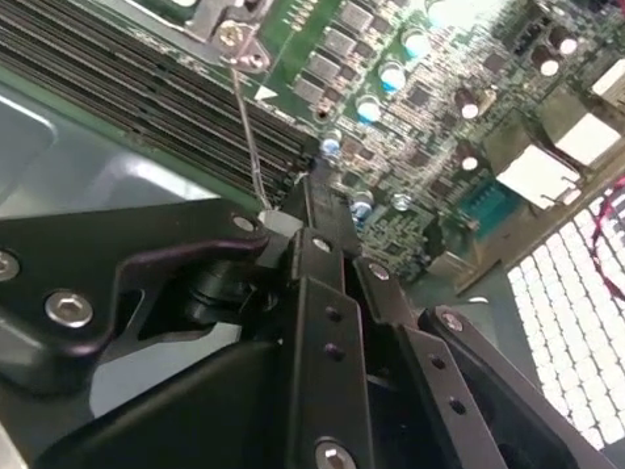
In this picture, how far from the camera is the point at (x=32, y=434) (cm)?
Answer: around 6.1cm
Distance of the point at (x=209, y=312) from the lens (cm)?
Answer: around 10.7cm
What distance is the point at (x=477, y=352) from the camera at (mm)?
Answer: around 110mm
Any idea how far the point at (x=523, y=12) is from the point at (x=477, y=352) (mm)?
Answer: around 126mm
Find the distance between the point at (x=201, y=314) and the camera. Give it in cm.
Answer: around 10.7cm
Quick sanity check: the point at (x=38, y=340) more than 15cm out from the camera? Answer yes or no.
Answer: no
